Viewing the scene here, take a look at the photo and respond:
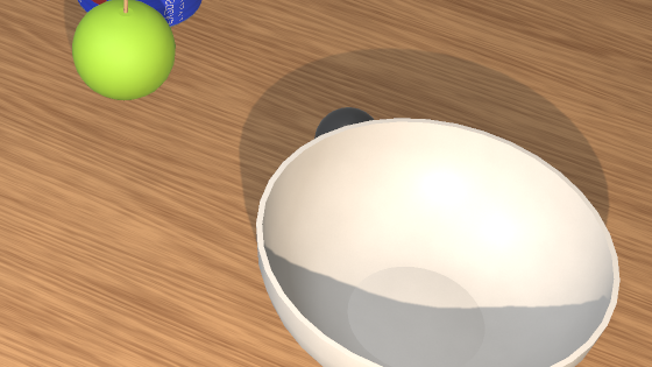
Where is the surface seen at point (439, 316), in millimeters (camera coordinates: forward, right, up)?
(737, 61, -71)

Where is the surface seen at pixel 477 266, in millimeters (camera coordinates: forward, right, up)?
(763, 84, -46)

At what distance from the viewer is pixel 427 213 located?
30.41 inches

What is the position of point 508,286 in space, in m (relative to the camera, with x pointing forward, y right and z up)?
(0.752, 0.099, -0.056)

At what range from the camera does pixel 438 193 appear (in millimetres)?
773

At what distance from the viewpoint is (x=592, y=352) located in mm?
739

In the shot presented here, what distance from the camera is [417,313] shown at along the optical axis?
2.416 feet

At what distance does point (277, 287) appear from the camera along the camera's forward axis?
2.149ft

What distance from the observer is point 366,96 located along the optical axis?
86.7cm

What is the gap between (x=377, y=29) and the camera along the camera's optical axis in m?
0.92

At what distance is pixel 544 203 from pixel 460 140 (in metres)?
0.06

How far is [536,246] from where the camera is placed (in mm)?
752

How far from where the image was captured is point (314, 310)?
72.0cm
